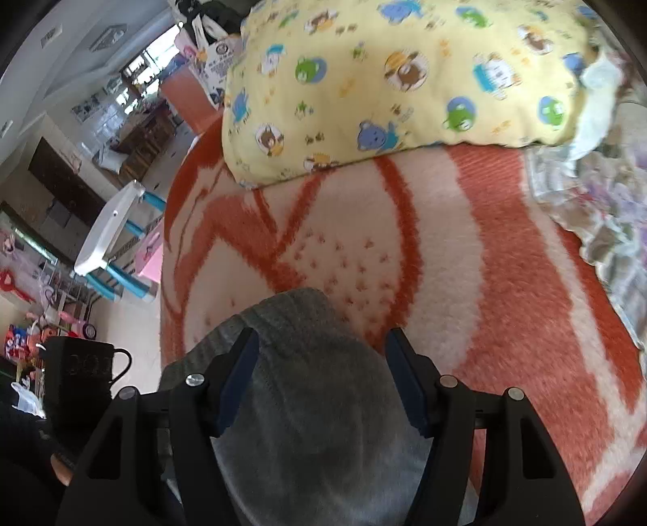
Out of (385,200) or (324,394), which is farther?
(385,200)

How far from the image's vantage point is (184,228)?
0.33 m

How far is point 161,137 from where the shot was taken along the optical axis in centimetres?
309.9

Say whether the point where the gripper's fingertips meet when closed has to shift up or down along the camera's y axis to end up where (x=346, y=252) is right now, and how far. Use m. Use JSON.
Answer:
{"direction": "up", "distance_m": 0.049}

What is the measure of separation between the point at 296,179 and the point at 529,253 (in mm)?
205

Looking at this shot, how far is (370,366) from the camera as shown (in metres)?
0.12

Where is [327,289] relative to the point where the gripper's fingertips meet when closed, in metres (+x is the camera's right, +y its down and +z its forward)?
(0.004, -0.019, 0.065)

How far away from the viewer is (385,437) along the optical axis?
4.06 inches

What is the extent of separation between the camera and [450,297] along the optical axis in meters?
0.15

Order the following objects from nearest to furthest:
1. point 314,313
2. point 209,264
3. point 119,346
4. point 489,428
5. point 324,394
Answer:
point 489,428 → point 324,394 → point 314,313 → point 209,264 → point 119,346

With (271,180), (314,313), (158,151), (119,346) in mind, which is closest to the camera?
(314,313)

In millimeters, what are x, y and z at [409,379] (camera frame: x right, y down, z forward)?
(31, 40, 78)

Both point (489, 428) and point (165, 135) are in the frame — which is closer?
point (489, 428)

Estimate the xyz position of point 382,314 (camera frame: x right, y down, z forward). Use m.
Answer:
(0.042, 0.032, 0.166)

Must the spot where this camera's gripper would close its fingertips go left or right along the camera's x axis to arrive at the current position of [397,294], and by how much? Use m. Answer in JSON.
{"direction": "right", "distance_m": 0.051}

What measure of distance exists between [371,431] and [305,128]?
0.681 feet

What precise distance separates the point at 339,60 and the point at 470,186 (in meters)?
0.13

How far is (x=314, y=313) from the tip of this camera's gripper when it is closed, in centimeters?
2.0

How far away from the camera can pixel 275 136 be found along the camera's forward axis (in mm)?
188

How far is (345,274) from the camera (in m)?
0.19

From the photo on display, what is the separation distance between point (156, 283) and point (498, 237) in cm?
160.6

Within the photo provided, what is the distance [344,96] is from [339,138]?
1.39 inches

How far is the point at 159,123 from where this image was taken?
2.99 m

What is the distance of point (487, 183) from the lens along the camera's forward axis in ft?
0.49

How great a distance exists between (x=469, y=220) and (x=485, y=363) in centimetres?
10.0

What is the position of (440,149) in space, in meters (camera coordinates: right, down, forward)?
(0.092, -0.091, 0.161)

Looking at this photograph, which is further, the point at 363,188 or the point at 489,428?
the point at 363,188
